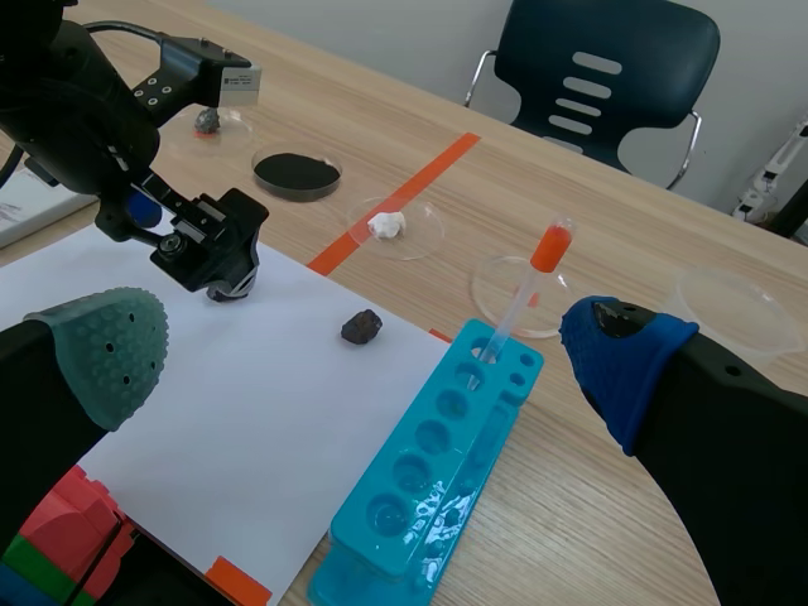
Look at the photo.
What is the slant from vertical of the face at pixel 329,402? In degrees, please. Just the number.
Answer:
89
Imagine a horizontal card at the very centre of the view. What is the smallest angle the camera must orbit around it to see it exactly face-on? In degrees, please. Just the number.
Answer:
44
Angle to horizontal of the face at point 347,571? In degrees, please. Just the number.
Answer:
17
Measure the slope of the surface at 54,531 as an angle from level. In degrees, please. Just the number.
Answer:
71
